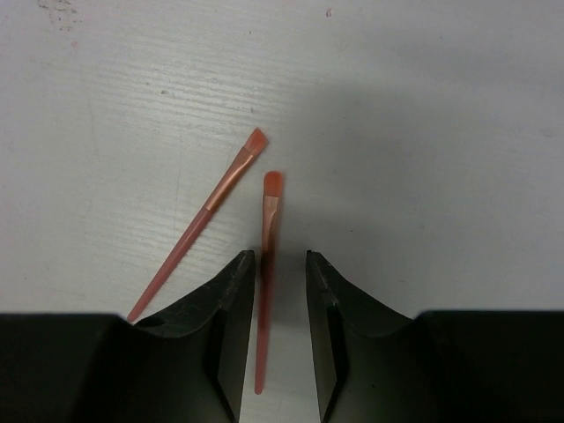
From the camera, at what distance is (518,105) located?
133 millimetres

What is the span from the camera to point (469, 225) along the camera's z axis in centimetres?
14.4

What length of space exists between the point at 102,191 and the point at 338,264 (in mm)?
106

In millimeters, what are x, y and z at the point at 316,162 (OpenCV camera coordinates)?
(15, -19, 141)

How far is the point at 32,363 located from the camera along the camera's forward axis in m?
0.031

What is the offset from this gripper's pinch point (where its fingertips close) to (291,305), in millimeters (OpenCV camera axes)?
(5, 22, 6)

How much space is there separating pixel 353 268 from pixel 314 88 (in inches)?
3.01

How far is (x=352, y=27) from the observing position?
130 millimetres

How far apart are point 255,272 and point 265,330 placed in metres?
0.033

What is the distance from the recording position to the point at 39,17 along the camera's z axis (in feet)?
0.437

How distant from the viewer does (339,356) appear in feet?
0.197

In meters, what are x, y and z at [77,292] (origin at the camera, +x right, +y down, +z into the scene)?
(-0.092, 0.038, 0.158)

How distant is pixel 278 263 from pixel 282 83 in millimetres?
74

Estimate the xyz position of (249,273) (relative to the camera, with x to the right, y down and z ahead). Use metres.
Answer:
(-0.011, 0.023, 0.126)

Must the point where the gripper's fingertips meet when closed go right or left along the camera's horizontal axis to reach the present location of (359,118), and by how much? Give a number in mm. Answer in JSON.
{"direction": "right", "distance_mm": 32}

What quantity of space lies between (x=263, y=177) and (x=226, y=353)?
0.263 ft

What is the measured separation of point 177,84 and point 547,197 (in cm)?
15.7

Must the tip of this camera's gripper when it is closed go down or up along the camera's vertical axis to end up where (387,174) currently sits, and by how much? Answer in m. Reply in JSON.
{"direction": "up", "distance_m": 0.035}

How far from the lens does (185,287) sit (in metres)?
0.155

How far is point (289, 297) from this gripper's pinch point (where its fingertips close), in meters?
0.019

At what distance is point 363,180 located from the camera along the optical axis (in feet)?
0.466

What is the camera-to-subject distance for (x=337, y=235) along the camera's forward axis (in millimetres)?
147
